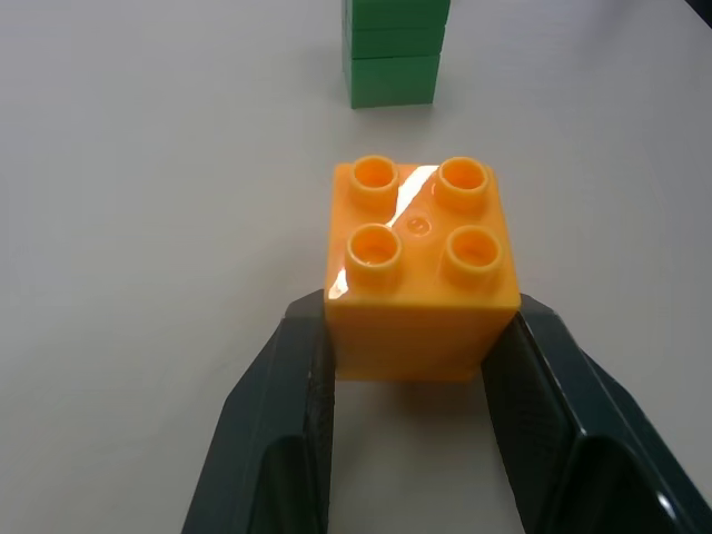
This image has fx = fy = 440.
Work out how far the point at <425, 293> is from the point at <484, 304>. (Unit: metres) 0.010 metres
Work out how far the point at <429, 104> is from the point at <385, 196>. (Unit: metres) 0.100 metres
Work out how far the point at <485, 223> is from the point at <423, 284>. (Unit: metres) 0.019 metres
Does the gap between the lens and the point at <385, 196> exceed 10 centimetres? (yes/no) No
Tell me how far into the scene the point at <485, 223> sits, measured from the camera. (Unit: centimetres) 8.2 centimetres
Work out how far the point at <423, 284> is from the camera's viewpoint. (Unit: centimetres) 7.4 centimetres
